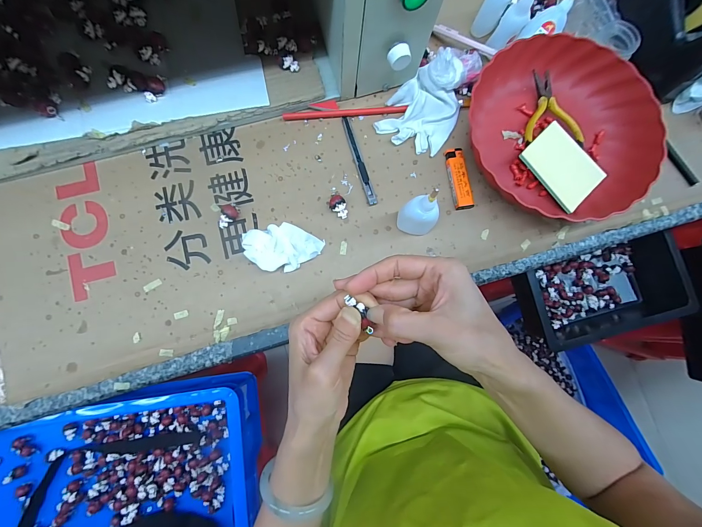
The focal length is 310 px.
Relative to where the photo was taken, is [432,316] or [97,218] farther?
[97,218]

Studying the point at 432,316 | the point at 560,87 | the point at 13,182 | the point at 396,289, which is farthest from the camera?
the point at 560,87

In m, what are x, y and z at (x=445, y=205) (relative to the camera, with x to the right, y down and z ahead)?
(0.125, -0.077, 0.405)

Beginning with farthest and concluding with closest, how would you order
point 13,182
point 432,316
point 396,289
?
1. point 13,182
2. point 396,289
3. point 432,316

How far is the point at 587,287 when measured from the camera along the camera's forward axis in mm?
658

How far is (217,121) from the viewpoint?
38.8cm

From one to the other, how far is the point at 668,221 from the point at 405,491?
50.8cm

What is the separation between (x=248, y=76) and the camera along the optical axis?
0.396m

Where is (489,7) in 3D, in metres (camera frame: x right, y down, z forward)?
(0.187, -0.345, 0.412)

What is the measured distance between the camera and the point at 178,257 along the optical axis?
0.377m

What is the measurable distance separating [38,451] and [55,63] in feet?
2.180

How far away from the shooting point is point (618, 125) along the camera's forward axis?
417 millimetres

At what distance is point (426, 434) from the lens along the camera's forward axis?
374 mm

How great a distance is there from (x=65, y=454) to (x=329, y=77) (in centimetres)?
79.5

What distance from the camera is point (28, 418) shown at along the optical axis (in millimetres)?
352

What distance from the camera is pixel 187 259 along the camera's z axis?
377 millimetres

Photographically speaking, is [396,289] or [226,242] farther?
[226,242]

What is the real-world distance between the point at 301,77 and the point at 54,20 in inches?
12.32

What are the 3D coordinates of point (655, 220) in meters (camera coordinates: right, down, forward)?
(0.429, -0.060, 0.430)

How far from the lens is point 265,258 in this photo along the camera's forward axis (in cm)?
35.9

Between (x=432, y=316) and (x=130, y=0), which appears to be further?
(x=130, y=0)

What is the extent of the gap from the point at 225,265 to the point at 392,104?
1.000 feet

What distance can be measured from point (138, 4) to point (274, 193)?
0.293m
